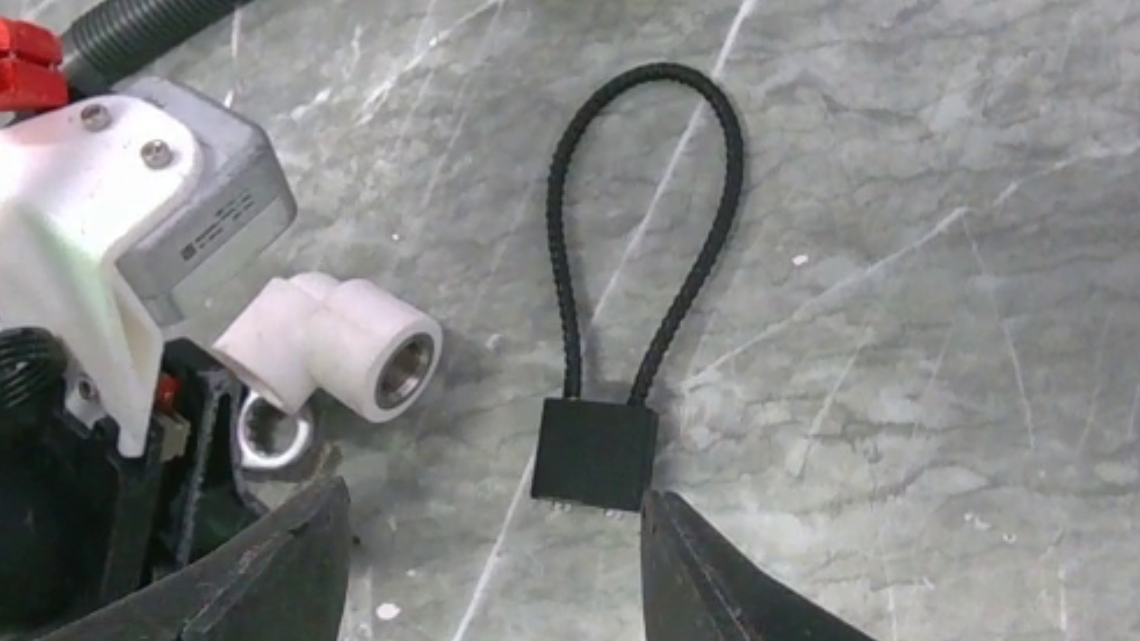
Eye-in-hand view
<question>Is the gripper opening of 14 cm too narrow to fit around the white fitting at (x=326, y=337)?
[1] No [2] Yes</question>
<answer>1</answer>
<question>With the gripper camera fixed, should the white fitting be shifted right or left to centre it horizontally?
[1] left [2] right</question>
<answer>2</answer>
